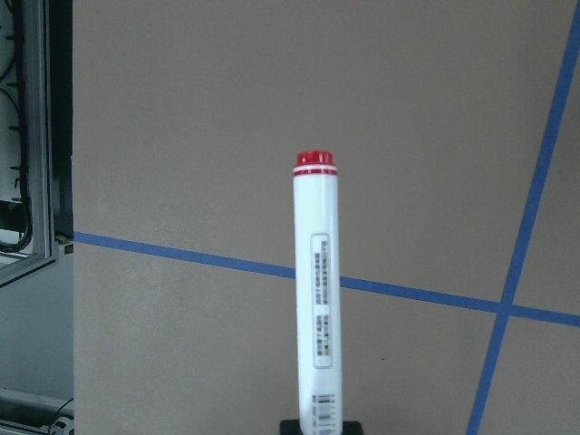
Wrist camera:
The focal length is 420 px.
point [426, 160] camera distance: 0.346 meters
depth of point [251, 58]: 0.348 meters
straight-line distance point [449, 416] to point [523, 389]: 0.070 meters
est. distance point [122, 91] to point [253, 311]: 0.231 meters
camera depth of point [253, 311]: 0.400 meters
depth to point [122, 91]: 0.371 meters
